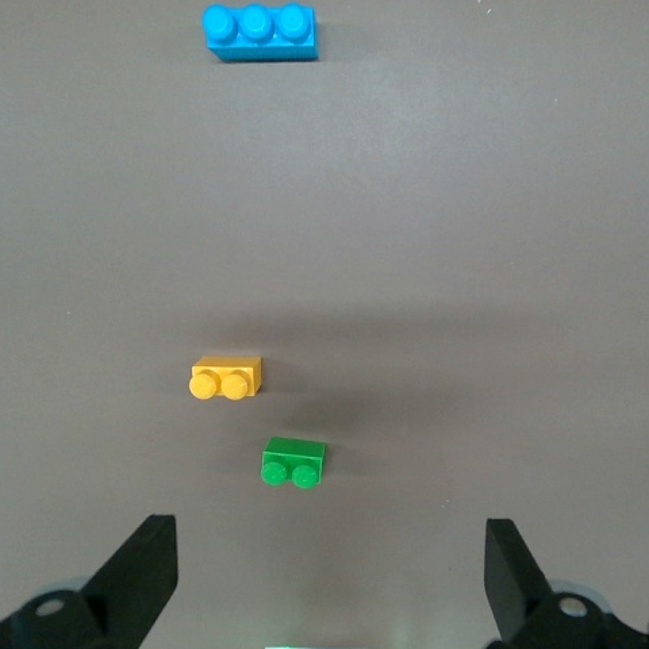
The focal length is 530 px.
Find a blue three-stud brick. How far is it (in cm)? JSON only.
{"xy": [260, 31], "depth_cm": 44.6}
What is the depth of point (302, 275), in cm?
53.8
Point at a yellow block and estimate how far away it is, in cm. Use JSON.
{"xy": [226, 377], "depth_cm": 51.4}
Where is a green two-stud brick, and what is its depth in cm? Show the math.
Location: (294, 463)
Opposite edges: (261, 460), (323, 466)
Span in the image = sqrt((323 - 261)^2 + (466 - 460)^2) = 62 px
True span ≈ 6.5 cm
Depth = focal length * true span / span in the image = 530 * 6.5 / 62 = 55.6 cm
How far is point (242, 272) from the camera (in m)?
0.539
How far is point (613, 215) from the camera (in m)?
0.517
